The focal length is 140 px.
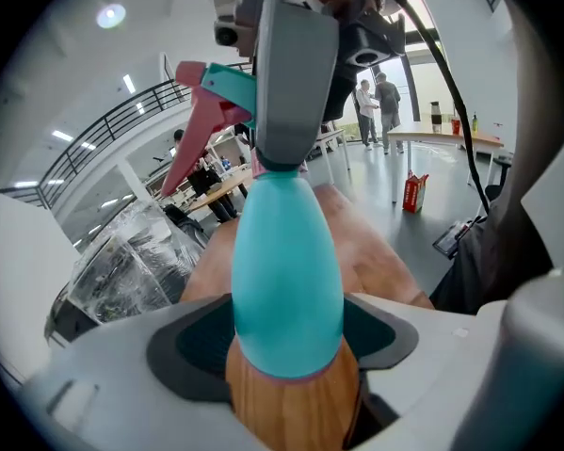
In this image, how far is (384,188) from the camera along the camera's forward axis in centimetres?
152.7

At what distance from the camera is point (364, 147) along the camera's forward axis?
3.14 metres

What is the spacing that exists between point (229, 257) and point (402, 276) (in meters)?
0.46

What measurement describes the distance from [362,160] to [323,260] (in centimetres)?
319.7

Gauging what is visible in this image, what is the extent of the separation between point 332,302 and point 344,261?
23.8cm

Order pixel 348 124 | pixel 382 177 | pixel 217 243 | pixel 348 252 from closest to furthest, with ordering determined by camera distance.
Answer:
pixel 348 252 → pixel 217 243 → pixel 382 177 → pixel 348 124

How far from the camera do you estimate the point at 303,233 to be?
0.06 meters

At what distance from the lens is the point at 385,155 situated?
2.31m

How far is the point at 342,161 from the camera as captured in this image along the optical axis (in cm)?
281.7

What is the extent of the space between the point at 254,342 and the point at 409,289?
0.25 meters

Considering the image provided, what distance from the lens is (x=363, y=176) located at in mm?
1963

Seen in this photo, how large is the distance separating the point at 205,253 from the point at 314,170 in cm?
302.7

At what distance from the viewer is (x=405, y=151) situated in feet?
6.99

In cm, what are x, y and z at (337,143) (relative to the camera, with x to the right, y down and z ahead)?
(156.2, -234.4, 355.2)

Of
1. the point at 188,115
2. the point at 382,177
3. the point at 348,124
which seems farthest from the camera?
the point at 348,124

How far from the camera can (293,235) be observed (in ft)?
0.20

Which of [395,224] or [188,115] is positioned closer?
[395,224]

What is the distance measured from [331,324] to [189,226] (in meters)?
1.58

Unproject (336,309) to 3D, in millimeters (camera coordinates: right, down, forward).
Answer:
(27, 43, 63)

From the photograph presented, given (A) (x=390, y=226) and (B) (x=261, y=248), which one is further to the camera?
(A) (x=390, y=226)

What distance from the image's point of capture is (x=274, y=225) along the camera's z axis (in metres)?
0.06

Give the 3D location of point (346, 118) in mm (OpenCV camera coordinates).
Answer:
(1853, -3132, 3312)
